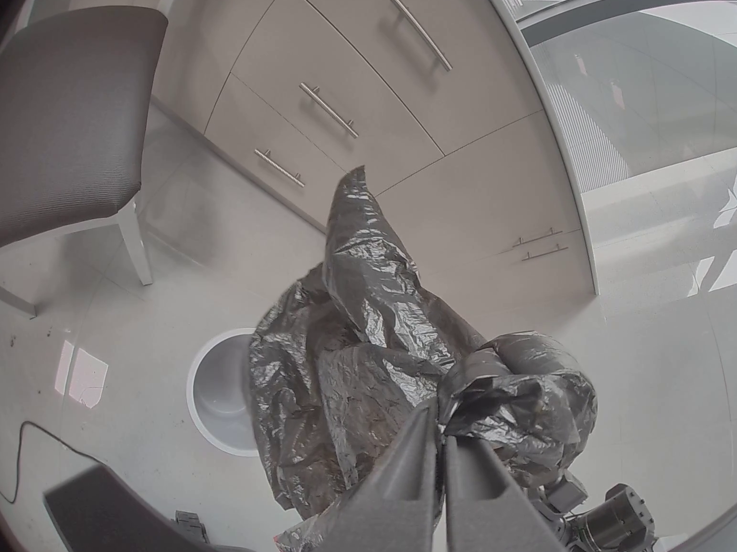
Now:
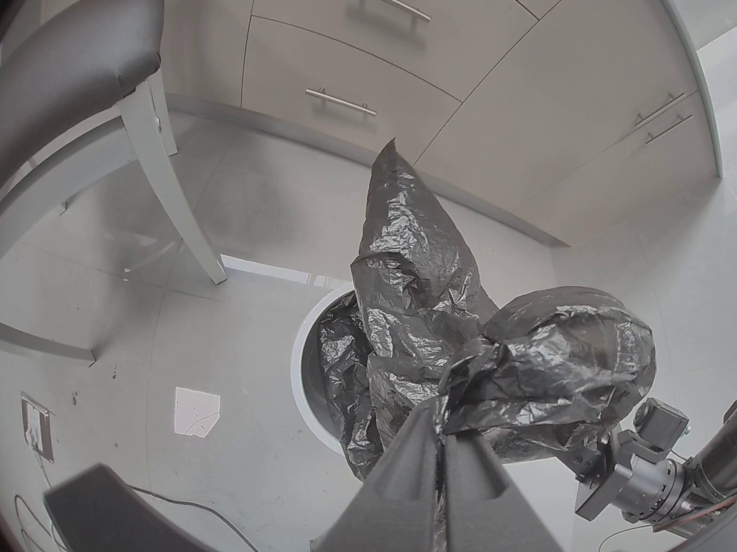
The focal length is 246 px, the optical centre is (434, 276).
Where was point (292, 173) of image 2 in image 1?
[228, 204]
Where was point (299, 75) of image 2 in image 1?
[254, 134]
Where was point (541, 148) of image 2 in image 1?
[433, 244]
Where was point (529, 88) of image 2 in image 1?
[428, 202]
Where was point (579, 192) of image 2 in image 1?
[463, 282]
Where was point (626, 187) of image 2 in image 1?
[506, 286]
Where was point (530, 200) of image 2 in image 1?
[422, 278]
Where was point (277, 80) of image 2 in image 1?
[236, 130]
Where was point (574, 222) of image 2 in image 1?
[460, 301]
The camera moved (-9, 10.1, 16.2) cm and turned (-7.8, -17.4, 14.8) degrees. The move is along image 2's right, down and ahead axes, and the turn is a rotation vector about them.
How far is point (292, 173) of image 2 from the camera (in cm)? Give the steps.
In image 1: (228, 204)
Lens distortion: too large to triangulate
Estimated depth ≈ 54.8 cm
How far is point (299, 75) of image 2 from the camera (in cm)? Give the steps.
In image 1: (254, 134)
Lens distortion: too large to triangulate
Estimated depth ≈ 36.4 cm
